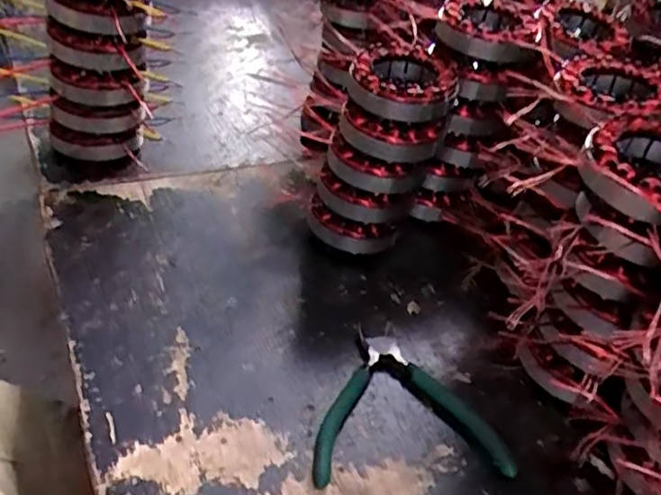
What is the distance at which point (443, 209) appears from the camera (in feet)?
2.034

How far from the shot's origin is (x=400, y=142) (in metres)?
0.519

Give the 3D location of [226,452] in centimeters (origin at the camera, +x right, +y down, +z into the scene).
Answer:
(-6.6, 12.9, 41.3)

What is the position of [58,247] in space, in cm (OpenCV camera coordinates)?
(-22.8, 0.0, 54.8)

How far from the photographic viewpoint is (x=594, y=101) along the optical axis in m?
0.458

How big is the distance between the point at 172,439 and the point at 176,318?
0.368 ft

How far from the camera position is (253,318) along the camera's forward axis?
51.5 centimetres

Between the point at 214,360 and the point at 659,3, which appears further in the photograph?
the point at 659,3

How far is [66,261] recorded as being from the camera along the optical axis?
1.760 feet

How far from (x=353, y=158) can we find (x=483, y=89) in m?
0.130

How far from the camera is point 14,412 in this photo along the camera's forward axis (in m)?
0.485

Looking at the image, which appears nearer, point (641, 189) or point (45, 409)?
point (641, 189)

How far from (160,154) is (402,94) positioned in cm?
28.3

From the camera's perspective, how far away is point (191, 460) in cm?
40.6

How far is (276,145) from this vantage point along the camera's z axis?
2.313 ft

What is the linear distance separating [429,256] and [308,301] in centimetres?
13.3

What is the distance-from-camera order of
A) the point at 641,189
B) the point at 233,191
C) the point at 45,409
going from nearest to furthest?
the point at 641,189
the point at 45,409
the point at 233,191

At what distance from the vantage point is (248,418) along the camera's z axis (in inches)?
17.19

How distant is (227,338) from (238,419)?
0.076 meters

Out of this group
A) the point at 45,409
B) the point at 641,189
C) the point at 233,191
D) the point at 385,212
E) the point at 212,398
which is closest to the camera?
the point at 641,189

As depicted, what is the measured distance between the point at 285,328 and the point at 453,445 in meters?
0.152

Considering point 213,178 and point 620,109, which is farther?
point 213,178

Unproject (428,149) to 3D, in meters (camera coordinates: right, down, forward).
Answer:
(0.079, -0.079, 0.530)
